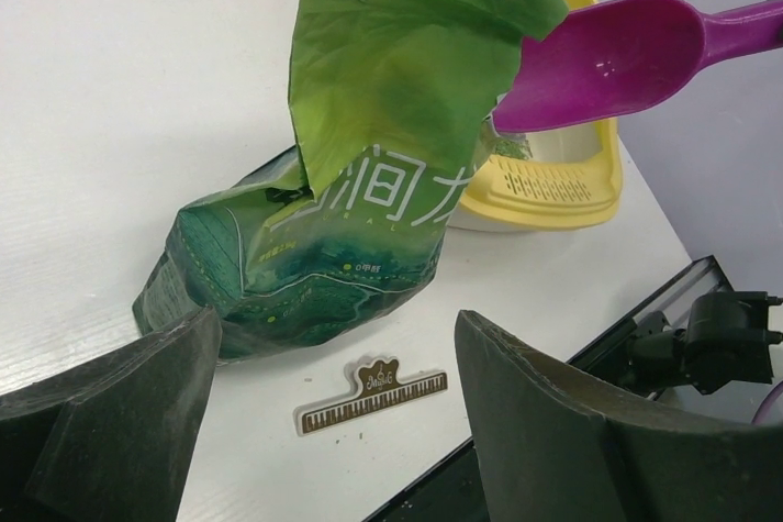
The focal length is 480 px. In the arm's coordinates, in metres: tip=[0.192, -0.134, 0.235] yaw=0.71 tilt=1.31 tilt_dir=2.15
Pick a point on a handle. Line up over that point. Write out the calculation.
Handle: at (742, 30)
Spot straight below the gripper: (202, 396)
Offset right in the image ≈ 0.179 m
Offset up in the image ≈ 0.149 m
Image right, in the arm's axes = (cos(yaw), sin(yaw)) = (cos(0.71), sin(0.71)) = (0.758, 0.652)
Image up, in the arm's axes = (-sin(yaw), cos(yaw)) = (-0.652, 0.758)
Move = offset right × image right + offset up × image up = 0.179 × (0.758, 0.652) + 0.149 × (-0.652, 0.758) = (0.039, 0.230) m
New position = tip + move = (0.192, -0.134) + (0.039, 0.230) = (0.231, 0.096) m
Length of the move = √(0.039² + 0.230²) = 0.233 m
Lined up before moving (within 0.02 m)? 0.233 ≥ 0.02, so no
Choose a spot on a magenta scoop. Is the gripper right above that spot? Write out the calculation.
Magenta scoop: at (629, 46)
Spot straight below the gripper: (202, 396)
Offset right in the image ≈ 0.149 m
Offset up in the image ≈ 0.158 m
Image right, in the arm's axes = (cos(yaw), sin(yaw)) = (cos(0.71), sin(0.71)) = (0.758, 0.652)
Image up, in the arm's axes = (-sin(yaw), cos(yaw)) = (-0.652, 0.758)
Move = offset right × image right + offset up × image up = 0.149 × (0.758, 0.652) + 0.158 × (-0.652, 0.758) = (0.010, 0.217) m
New position = tip + move = (0.192, -0.134) + (0.010, 0.217) = (0.202, 0.083) m
Length of the move = √(0.010² + 0.217²) = 0.217 m
Lined up (within 0.02 m)? 0.217 ≥ 0.02, so no
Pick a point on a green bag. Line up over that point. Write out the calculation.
Green bag: at (303, 250)
Spot straight below the gripper: (202, 396)
Offset right in the image ≈ 0.019 m
Offset up in the image ≈ 0.062 m
Image right, in the arm's axes = (cos(yaw), sin(yaw)) = (cos(0.71), sin(0.71)) = (0.758, 0.652)
Image up, in the arm's axes = (-sin(yaw), cos(yaw)) = (-0.652, 0.758)
Move = offset right × image right + offset up × image up = 0.019 × (0.758, 0.652) + 0.062 × (-0.652, 0.758) = (-0.026, 0.059) m
New position = tip + move = (0.192, -0.134) + (-0.026, 0.059) = (0.166, -0.075) m
Length of the move = √((-0.026)² + 0.059²) = 0.064 m
Lined up before moving (within 0.02 m)? 0.064 ≥ 0.02, so no
